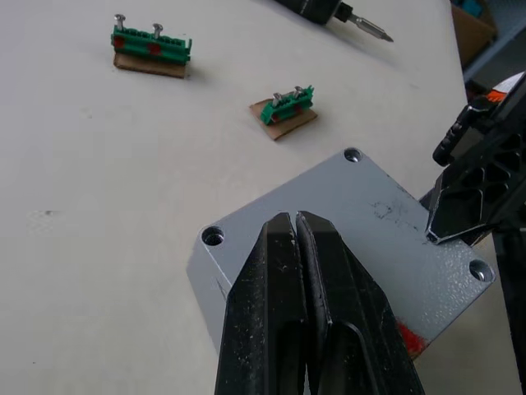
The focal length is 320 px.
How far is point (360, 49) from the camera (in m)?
0.333
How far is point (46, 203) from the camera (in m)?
0.150
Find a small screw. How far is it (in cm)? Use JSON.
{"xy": [119, 16], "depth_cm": 19.0}
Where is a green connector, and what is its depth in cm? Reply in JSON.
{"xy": [285, 106], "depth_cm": 22.2}
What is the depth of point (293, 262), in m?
0.070
